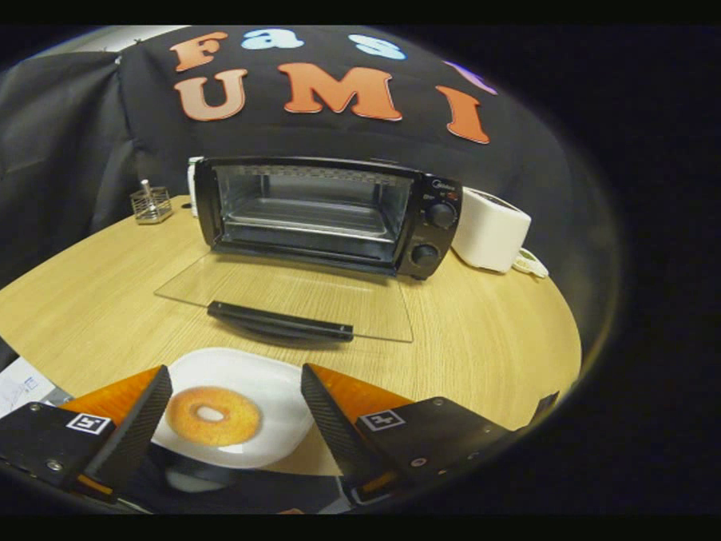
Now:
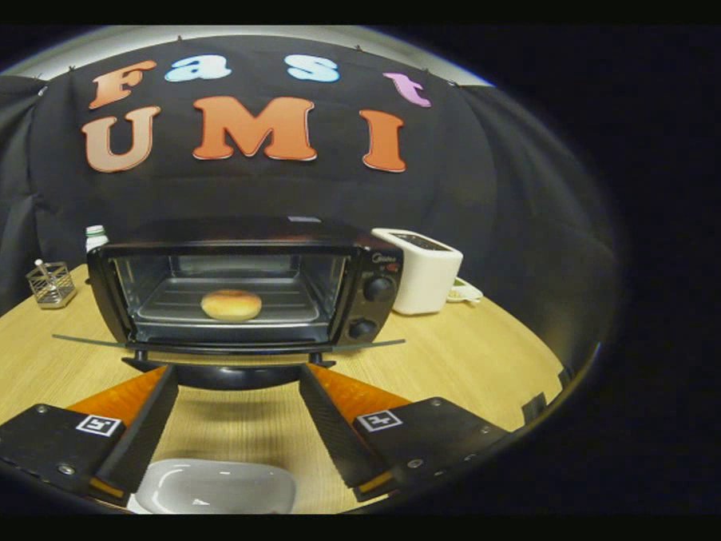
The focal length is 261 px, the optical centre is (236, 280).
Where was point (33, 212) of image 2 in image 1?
[134, 153]
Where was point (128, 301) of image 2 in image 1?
[223, 204]
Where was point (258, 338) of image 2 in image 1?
[329, 248]
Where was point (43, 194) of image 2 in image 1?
[143, 139]
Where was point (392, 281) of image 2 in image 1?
[452, 208]
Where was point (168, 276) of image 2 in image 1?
[258, 197]
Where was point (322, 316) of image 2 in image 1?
[389, 234]
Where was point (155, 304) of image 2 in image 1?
[245, 213]
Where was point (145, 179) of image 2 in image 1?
[240, 127]
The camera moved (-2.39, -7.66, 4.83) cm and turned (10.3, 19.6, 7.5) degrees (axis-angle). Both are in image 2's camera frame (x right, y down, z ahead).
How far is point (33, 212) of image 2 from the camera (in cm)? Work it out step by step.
In image 1: (134, 153)
Lens distortion: too large to triangulate
Depth by eye ~ 75.3 cm
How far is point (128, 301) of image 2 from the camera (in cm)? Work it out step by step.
In image 1: (223, 204)
Lens distortion: too large to triangulate
Depth by eye ~ 30.0 cm
